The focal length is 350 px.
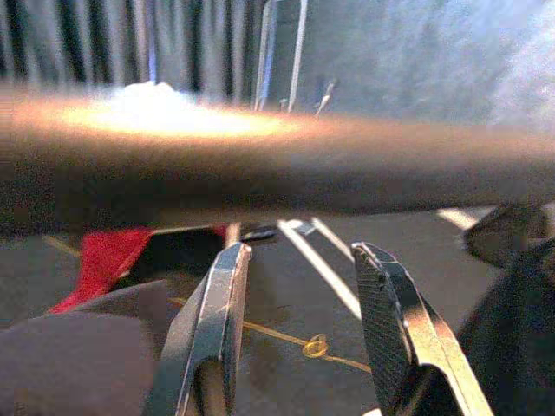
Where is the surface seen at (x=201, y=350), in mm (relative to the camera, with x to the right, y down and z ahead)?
(-16, 28, 69)

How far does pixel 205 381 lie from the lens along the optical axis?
66mm

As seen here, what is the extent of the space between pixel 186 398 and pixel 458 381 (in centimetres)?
4.9

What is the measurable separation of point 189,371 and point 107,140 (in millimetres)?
50

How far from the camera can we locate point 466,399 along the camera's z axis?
62mm

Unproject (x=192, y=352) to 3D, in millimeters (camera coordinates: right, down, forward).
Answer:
(-17, 29, 69)

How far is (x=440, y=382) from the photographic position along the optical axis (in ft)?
0.211

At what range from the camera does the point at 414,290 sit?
8.0 centimetres

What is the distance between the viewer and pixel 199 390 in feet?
0.213

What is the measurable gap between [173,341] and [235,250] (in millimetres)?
38

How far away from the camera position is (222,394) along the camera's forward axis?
0.214 feet

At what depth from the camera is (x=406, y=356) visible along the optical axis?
70 mm

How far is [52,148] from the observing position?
0.076 m

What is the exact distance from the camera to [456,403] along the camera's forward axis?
0.062 meters

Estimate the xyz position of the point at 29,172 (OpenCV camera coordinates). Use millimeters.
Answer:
(-55, -8, 76)
